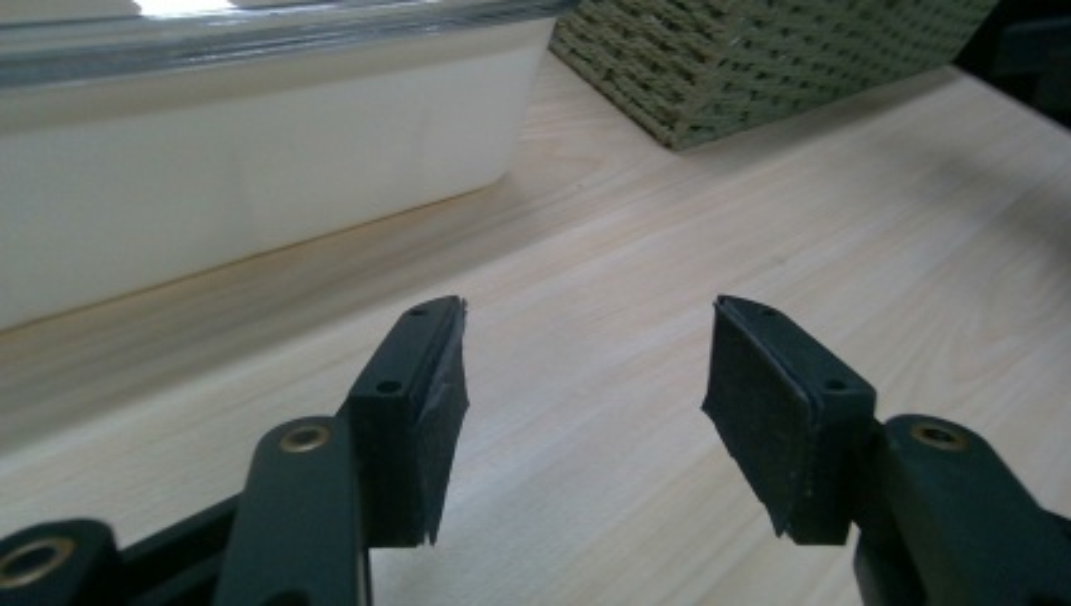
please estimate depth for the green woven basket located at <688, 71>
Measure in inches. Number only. 10.1
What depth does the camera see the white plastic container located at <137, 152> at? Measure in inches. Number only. 4.9
